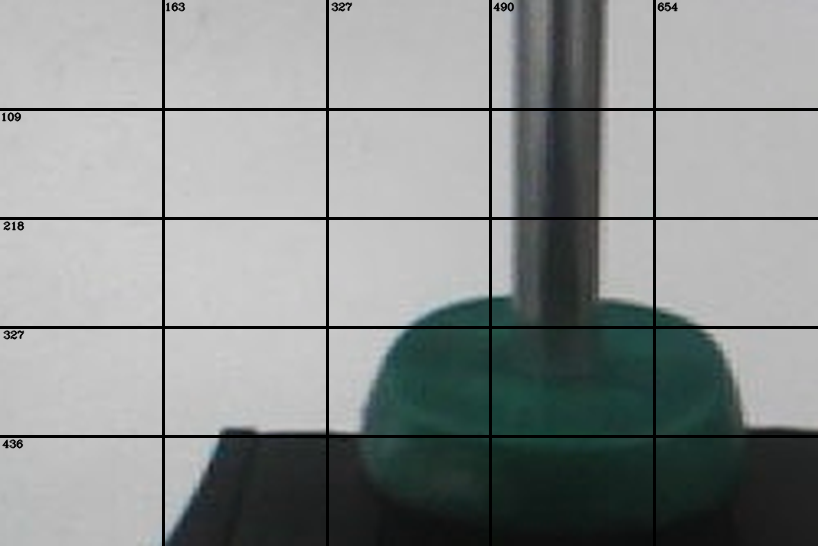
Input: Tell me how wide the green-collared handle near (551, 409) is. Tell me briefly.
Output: Close to 1.2 cm.
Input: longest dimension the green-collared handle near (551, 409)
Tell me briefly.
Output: About 2.2 cm, I think.
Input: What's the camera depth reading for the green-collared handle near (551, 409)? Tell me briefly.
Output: It's about 9.2 cm away.
